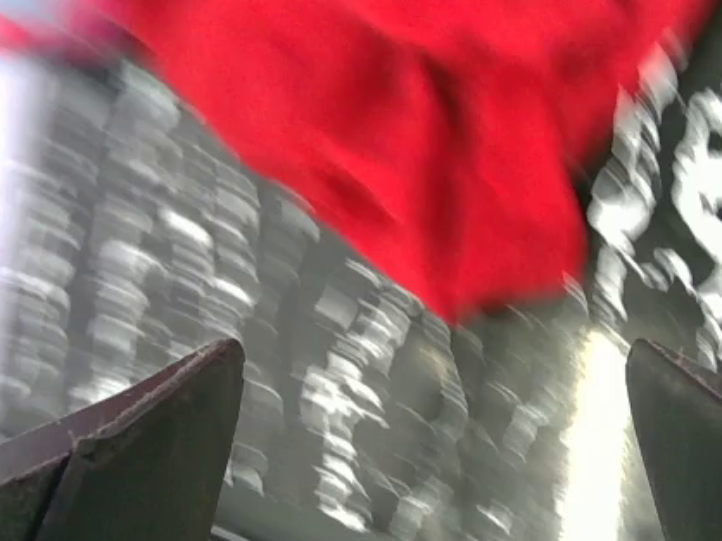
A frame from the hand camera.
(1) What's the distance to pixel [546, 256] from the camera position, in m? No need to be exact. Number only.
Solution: 0.31
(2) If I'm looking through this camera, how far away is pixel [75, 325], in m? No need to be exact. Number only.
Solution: 0.59
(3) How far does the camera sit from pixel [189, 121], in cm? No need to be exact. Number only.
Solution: 52
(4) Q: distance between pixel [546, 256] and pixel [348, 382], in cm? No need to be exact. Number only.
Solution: 14
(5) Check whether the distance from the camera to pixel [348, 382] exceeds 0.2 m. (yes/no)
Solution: yes
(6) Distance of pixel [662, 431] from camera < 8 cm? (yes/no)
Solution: no
